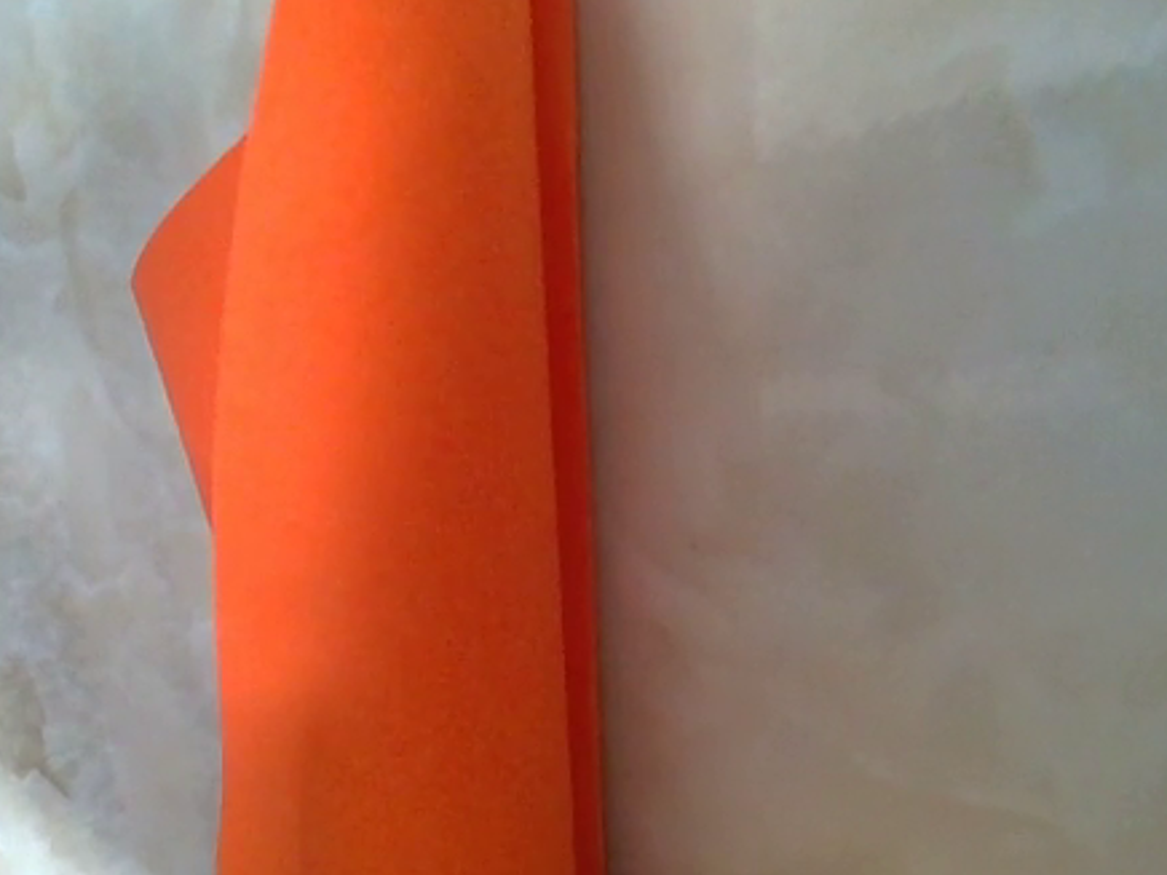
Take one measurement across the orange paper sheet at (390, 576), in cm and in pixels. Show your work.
True size: about 3.1 cm
Edges: (215, 584), (590, 569)
Apparent size = sqrt((590 - 215)^2 + (584 - 569)^2) = 375 px
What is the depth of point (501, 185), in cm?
6.7
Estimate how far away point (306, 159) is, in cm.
7.0
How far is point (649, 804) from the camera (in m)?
0.093
